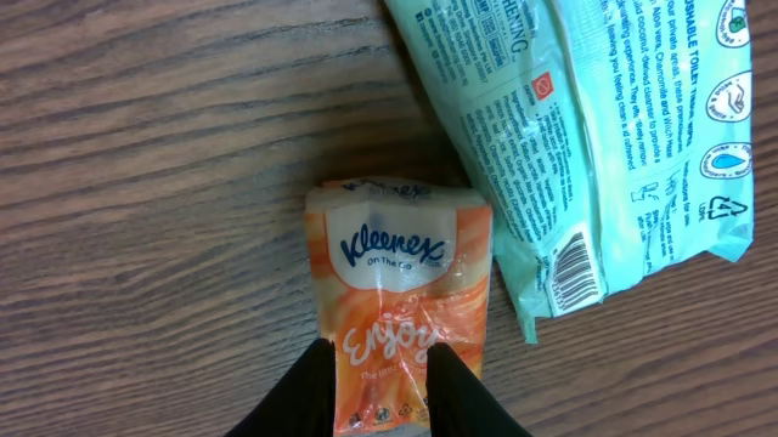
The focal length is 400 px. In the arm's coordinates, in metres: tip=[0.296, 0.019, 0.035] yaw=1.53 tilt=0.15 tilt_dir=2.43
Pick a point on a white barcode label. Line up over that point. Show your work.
White barcode label: pixel (576, 290)
Spot straight below the gripper: (381, 333)
Error right in the image ~ 0.061 m
Error up in the image ~ 0.004 m
Image right, in the arm's axes = (cos(yaw), sin(yaw)) = (cos(1.53), sin(1.53)) = (0.041, 0.999)
Image up, in the arm's axes = (-sin(yaw), cos(yaw)) = (-0.999, 0.041)
Move = error right * image right + error up * image up = 0.061 * (0.041, 0.999) + 0.004 * (-0.999, 0.041) = (-0.001, 0.061) m
Target = tip + move = (0.296, 0.019) + (-0.001, 0.061) = (0.295, 0.080) m
Distance to move = sqrt((-0.001)**2 + 0.061**2) = 0.061 m
Already lined up (within 0.02 m)? 0.061 >= 0.02, so no
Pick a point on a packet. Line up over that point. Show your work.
Packet: pixel (590, 90)
Spot straight below the gripper: (381, 333)
Error right in the image ~ 0.051 m
Error up in the image ~ 0.062 m
Image right, in the arm's axes = (cos(yaw), sin(yaw)) = (cos(1.53), sin(1.53)) = (0.041, 0.999)
Image up, in the arm's axes = (-sin(yaw), cos(yaw)) = (-0.999, 0.041)
Move = error right * image right + error up * image up = 0.051 * (0.041, 0.999) + 0.062 * (-0.999, 0.041) = (-0.060, 0.053) m
Target = tip + move = (0.296, 0.019) + (-0.060, 0.053) = (0.236, 0.072) m
Distance to move = sqrt((-0.060)**2 + 0.053**2) = 0.080 m
Already lined up (within 0.02 m)? 0.080 >= 0.02, so no
